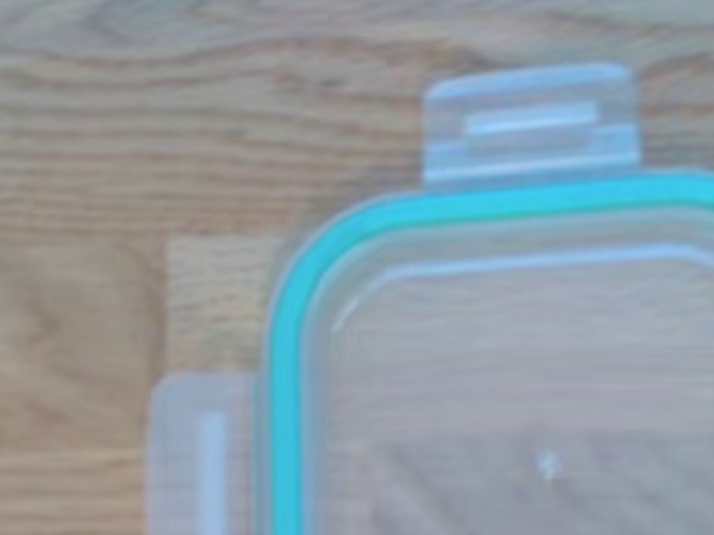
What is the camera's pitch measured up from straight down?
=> 13°
